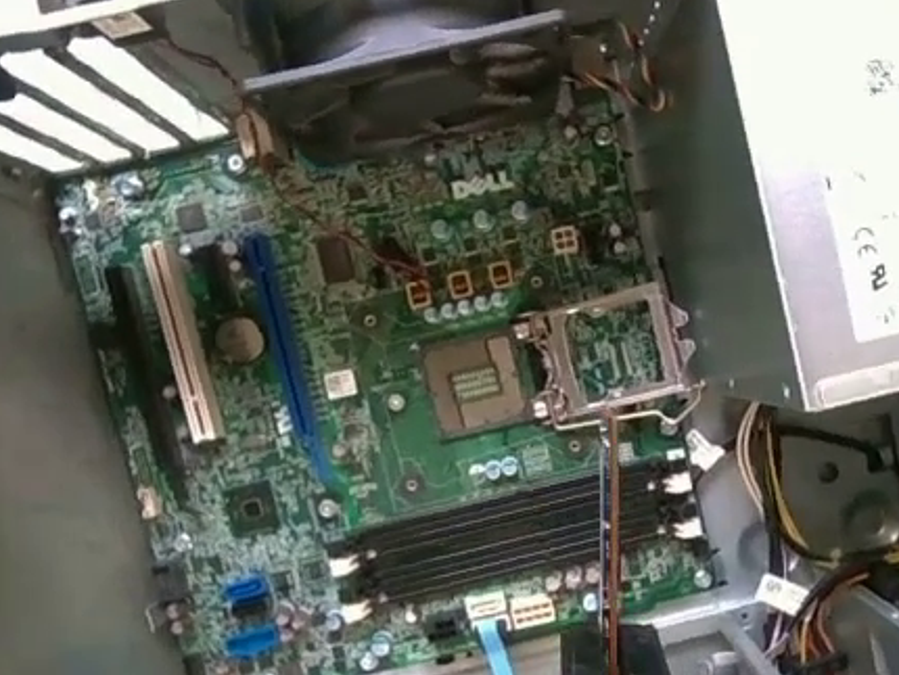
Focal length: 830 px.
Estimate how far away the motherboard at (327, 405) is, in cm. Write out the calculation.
Actual size ≈ 24.6 cm
Opposite edges: (126, 451), (679, 327)
Apparent size = √((679 − 126)² + (451 − 327)²) = 567 px
Distance from the camera = focal length × actual size / apparent size = 830 × 24.6 / 567 = 36.0 cm
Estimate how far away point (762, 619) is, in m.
0.385
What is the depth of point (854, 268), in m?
0.228
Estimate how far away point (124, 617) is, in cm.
33.5
